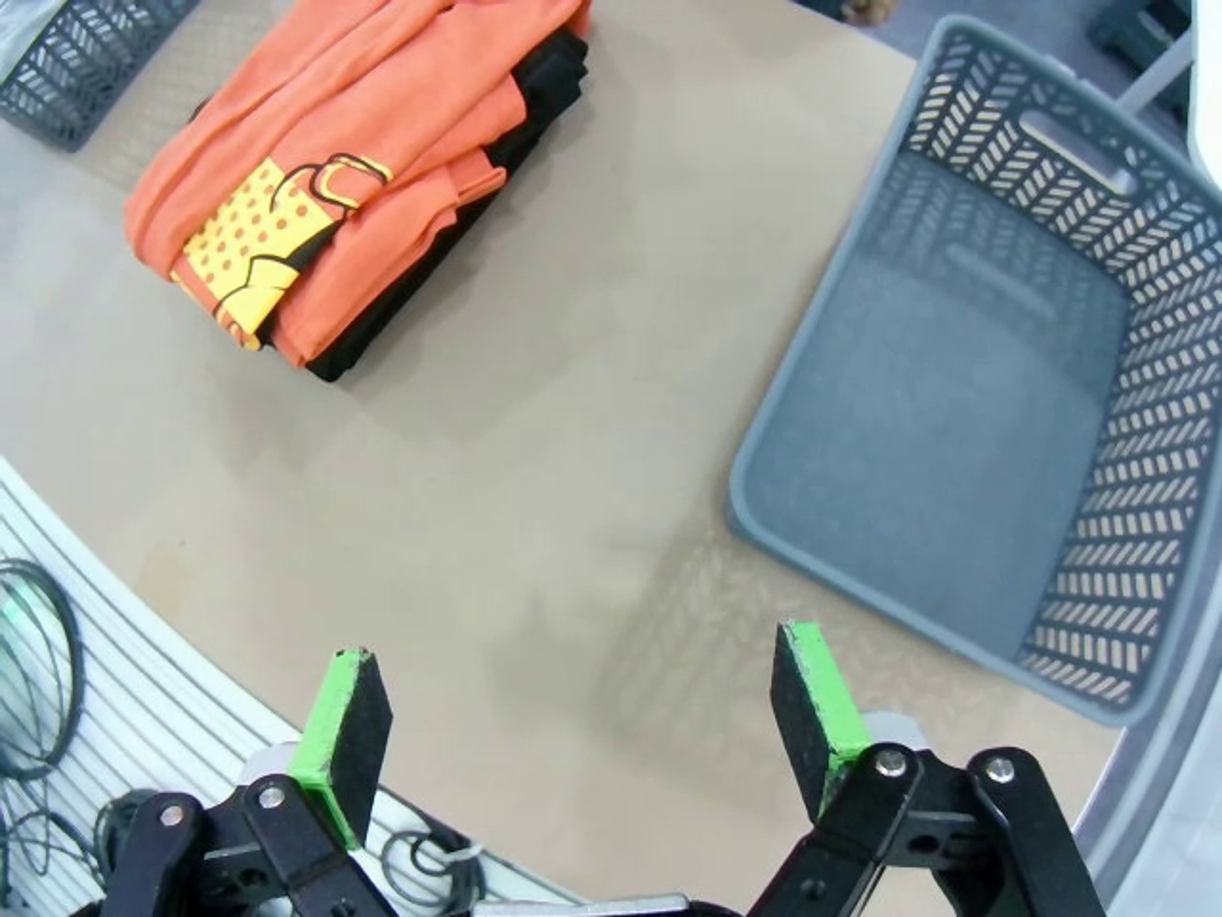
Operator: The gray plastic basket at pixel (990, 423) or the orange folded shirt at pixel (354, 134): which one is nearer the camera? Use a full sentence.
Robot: Between the gray plastic basket at pixel (990, 423) and the orange folded shirt at pixel (354, 134), the one closer to the camera is the orange folded shirt.
